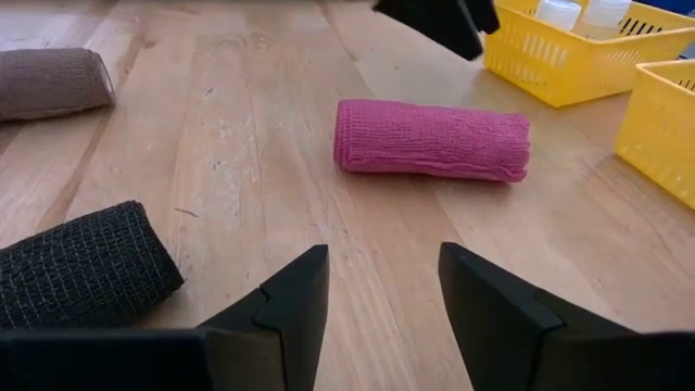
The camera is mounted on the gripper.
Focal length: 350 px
Prompt: If the black roll at column 90, row 273 were pushed to the right in the image, would it end up nearer the photo's centre?
Response: yes

Prompt: If two balls were rolled at equal speed straight from the camera, one to the brown roll at column 54, row 79 and one to the black roll at column 90, row 273, which object would be hit later, the black roll at column 90, row 273 or the brown roll at column 54, row 79?
Response: the brown roll

Prompt: Would the brown roll at column 54, row 79 mostly fit inside a crop of the image's right half?
Response: no

Prompt: Which side of the frame should the arm head for if it wants to touch the black roll at column 90, row 273: right or left?
Response: left

